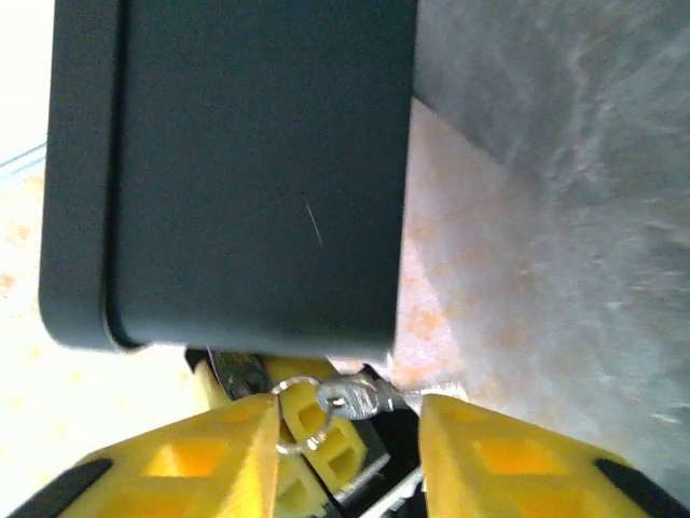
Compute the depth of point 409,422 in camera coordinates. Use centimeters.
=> Estimated at 18.7 centimeters.
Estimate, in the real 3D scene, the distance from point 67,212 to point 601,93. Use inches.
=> My estimate is 4.5 inches.
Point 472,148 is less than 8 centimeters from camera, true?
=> No
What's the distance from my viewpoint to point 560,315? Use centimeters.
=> Roughly 14.9 centimeters from the viewpoint.
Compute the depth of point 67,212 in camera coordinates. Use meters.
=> 0.095 meters from the camera.
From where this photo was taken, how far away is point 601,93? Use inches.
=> 3.1 inches.
